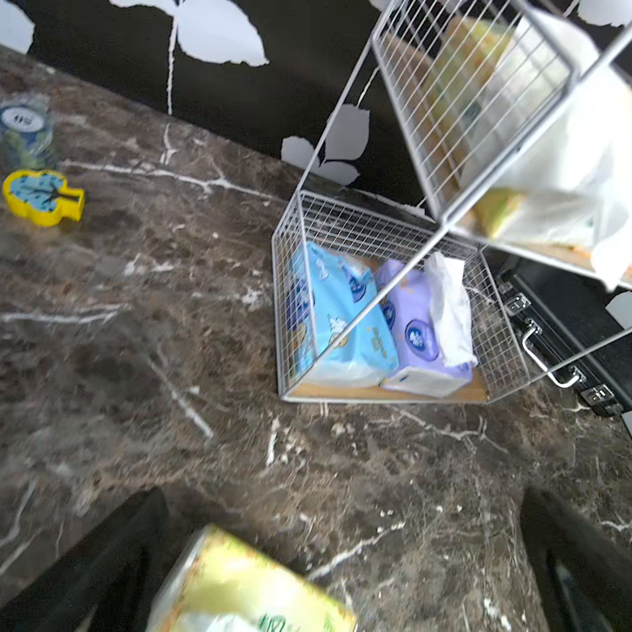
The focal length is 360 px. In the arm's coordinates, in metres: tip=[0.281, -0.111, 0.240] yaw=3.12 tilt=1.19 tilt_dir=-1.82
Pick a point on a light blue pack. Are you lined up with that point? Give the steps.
Light blue pack: pixel (361, 363)
Where the gripper would land if lowered vertically: (208, 557)
Error right in the picture ~ 0.100 m
Error up in the picture ~ 0.144 m
Picture right, in the arm's axes = (cos(yaw), sin(yaw)) = (cos(3.12), sin(3.12)) = (-1.000, 0.022)
Picture up, in the arm's axes = (-sin(yaw), cos(yaw)) = (-0.022, -1.000)
Move = error right * picture right + error up * picture up = 0.100 * (-1.000, 0.022) + 0.144 * (-0.022, -1.000) = (-0.103, -0.142) m
New position = tip + move = (0.281, -0.111) + (-0.103, -0.142) = (0.178, -0.253) m
Length of the move = sqrt((-0.103)**2 + (-0.142)**2) = 0.175 m
Lined up (within 0.02 m)? 0.175 >= 0.02, so no
